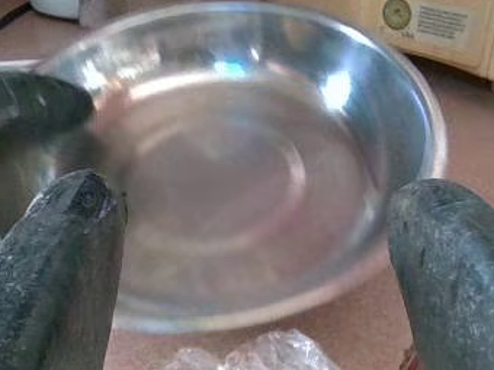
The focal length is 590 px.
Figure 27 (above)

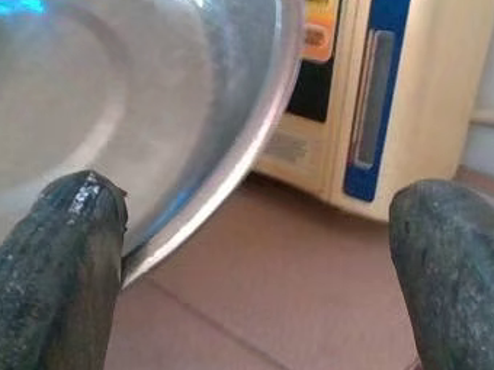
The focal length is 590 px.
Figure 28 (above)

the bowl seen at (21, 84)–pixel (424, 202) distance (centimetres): 13.2
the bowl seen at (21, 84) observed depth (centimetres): 17.3
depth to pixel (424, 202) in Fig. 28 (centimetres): 8.9
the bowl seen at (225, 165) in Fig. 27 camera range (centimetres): 24.1
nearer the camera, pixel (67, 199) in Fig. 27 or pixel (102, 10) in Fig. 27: pixel (67, 199) in Fig. 27
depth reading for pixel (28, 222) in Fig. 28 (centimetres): 7.7
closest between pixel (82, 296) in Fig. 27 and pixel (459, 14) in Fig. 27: pixel (82, 296) in Fig. 27
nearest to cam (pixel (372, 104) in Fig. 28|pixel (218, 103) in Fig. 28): pixel (218, 103) in Fig. 28
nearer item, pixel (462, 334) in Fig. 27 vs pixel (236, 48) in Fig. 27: pixel (462, 334) in Fig. 27
